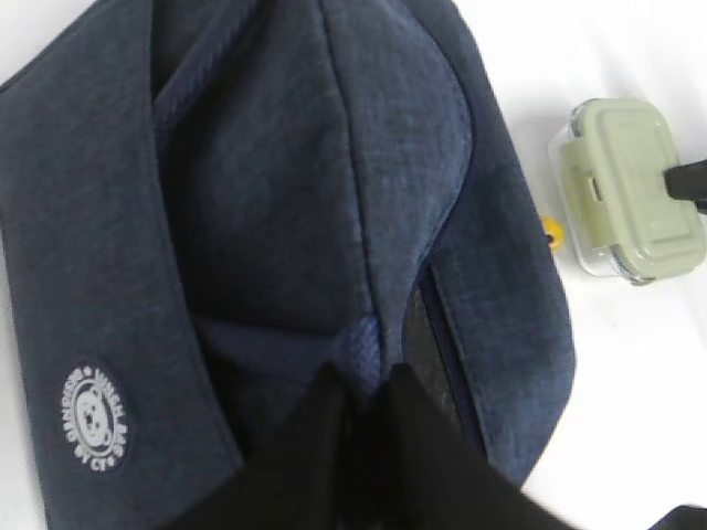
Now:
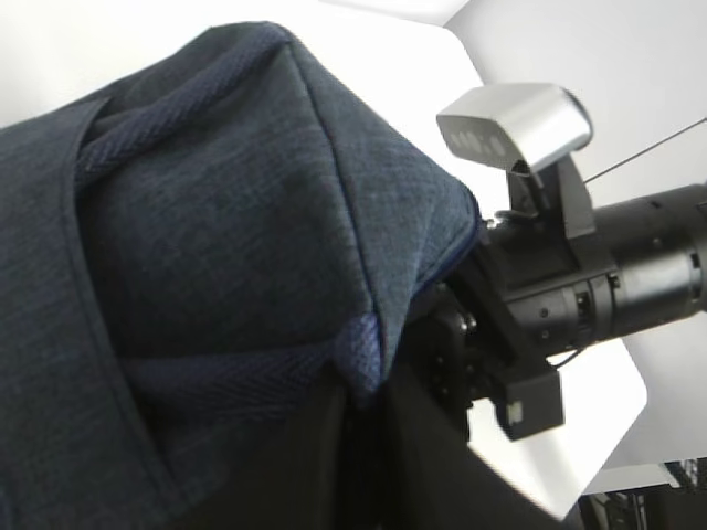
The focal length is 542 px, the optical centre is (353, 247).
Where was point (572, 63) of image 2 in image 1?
out of view
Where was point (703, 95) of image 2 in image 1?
out of view
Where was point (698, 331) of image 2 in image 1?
out of view
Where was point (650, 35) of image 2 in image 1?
out of view
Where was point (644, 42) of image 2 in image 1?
out of view
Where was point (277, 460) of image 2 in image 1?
on the gripper
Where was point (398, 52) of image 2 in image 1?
out of view
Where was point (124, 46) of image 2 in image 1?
out of view
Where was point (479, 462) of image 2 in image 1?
on the gripper
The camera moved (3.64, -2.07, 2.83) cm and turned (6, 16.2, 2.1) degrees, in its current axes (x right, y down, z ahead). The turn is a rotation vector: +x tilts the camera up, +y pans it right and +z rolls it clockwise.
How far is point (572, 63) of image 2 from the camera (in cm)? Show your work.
In image 1: out of view, so can't triangulate
Depth ≈ 78.8 cm
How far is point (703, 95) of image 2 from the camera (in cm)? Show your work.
In image 1: out of view, so can't triangulate
Depth ≈ 68.7 cm
